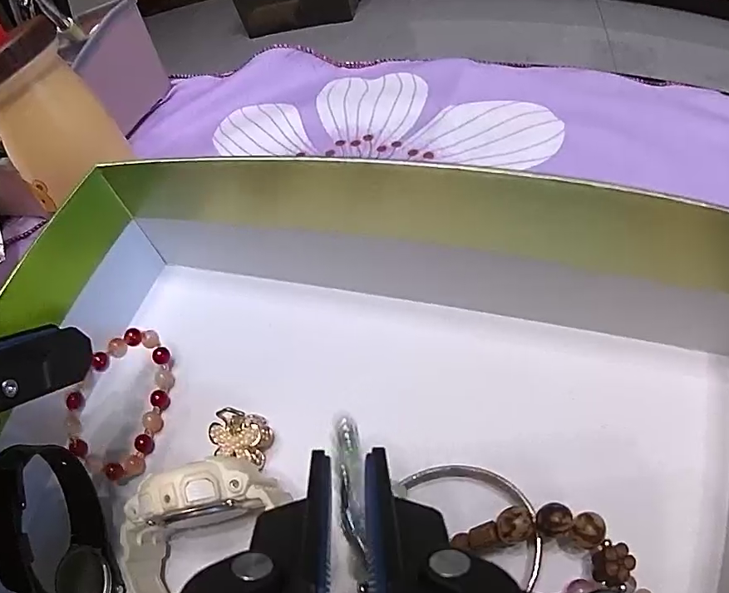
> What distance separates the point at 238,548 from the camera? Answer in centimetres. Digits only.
16.2
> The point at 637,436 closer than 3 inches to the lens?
nope
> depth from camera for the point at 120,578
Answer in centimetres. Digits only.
16.0
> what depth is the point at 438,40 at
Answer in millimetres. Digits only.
1290
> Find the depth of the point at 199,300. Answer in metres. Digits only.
0.237
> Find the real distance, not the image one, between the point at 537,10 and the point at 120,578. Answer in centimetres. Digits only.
164.6
